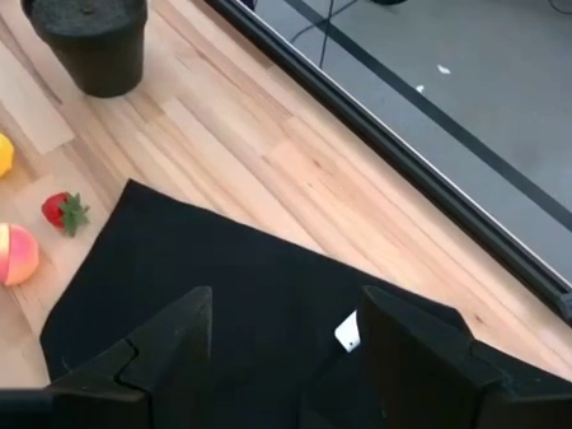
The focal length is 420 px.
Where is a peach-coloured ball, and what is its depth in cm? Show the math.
Location: (5, 243)
Opposite edges: (5, 223), (5, 284)
Span in the image = 284 - 223 = 61 px
Actual span: about 5.2 cm
Distance = focal length * actual span / span in the image = 420 * 5.2 / 61 = 35.8 cm
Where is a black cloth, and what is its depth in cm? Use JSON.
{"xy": [290, 402], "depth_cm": 33.9}
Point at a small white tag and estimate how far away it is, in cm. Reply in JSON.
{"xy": [347, 332], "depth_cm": 36.8}
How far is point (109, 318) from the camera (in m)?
0.361
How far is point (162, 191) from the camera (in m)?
0.428
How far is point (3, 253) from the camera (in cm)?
34.0
